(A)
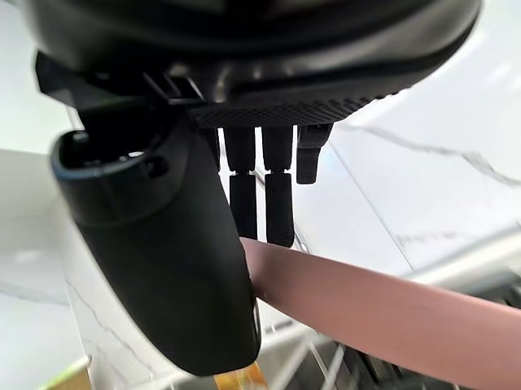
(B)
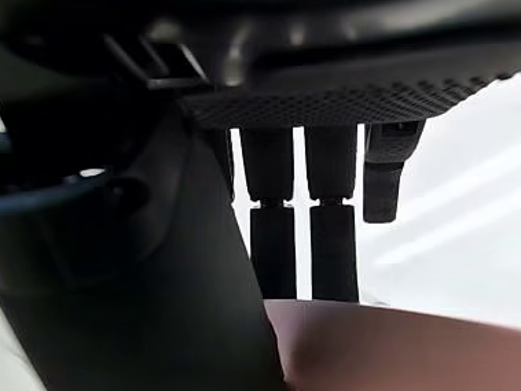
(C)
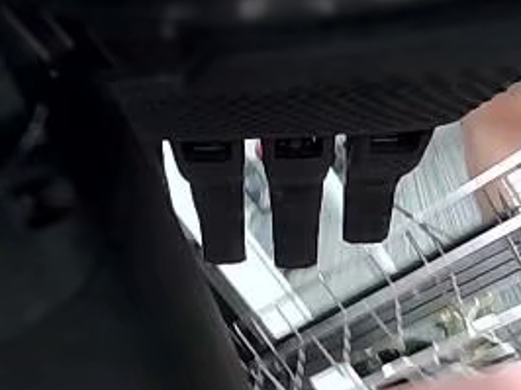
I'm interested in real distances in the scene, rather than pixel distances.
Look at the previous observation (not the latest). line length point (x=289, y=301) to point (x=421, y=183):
57 cm
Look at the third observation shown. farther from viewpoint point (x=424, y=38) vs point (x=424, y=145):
point (x=424, y=145)
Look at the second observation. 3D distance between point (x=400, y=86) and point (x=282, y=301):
6 cm
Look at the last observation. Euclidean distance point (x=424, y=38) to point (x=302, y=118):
3 cm
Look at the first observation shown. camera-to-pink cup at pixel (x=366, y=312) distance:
7 cm
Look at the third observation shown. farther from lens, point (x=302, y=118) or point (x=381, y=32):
point (x=302, y=118)
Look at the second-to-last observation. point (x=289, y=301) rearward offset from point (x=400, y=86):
3 cm
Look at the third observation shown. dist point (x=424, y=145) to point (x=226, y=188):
4 cm
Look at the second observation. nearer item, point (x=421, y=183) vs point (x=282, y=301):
point (x=282, y=301)
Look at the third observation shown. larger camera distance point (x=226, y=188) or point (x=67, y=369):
point (x=226, y=188)
